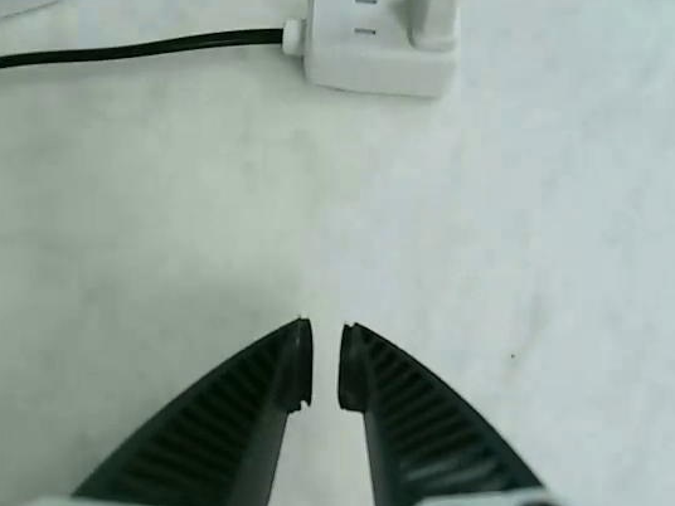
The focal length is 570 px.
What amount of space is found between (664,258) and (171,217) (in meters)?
0.152

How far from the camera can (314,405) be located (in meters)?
0.152

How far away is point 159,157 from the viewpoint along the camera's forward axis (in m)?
0.176

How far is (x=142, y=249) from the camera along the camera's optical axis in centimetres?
16.5

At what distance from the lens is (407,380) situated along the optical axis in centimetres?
11.1

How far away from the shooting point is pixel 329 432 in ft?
0.491

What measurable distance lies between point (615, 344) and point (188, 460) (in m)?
0.129

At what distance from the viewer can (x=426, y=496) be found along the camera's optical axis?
0.082 meters

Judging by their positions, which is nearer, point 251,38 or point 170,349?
point 170,349

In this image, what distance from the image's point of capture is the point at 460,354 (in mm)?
160

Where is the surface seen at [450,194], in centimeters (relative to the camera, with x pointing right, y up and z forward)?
(3.6, 1.9, 17.9)

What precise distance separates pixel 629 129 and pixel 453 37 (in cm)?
7.2

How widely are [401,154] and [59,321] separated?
11.1 centimetres

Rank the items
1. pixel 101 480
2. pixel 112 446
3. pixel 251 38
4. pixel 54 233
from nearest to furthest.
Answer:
pixel 101 480 < pixel 112 446 < pixel 54 233 < pixel 251 38

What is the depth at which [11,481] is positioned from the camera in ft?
0.460

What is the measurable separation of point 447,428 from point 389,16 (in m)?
0.132

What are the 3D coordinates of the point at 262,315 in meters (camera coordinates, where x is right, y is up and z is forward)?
(-0.021, -0.018, 0.160)

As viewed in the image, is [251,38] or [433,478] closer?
[433,478]

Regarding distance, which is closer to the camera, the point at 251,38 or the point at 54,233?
the point at 54,233

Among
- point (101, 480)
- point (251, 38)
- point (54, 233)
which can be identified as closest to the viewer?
point (101, 480)

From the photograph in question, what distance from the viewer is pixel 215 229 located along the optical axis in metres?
0.169

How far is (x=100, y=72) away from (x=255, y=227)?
0.073m

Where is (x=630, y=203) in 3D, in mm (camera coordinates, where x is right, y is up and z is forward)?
(95, 16, 183)
